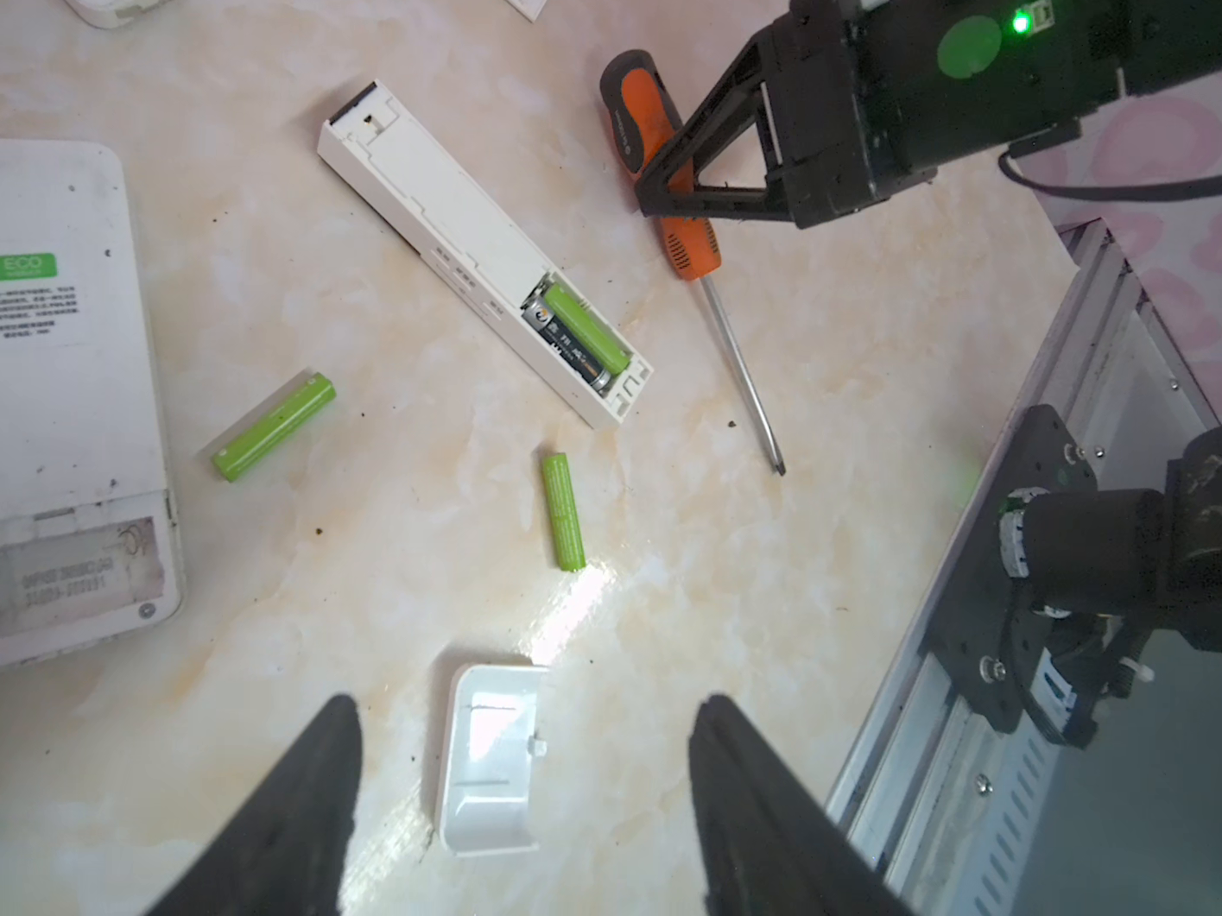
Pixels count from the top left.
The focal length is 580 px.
1. Judging from the image, how far is the slim remote @ (437, 211) from the wide remote @ (24, 382), in cm? Roughly is fine. Digits only.
13
2. Planning a pinch grasp on the slim remote @ (437, 211): how wide is it, in cm? Roughly is fine. Digits only.
3
3. Which has more distance from the camera: the wide remote @ (24, 382) or the slim remote @ (437, 211)?
slim remote
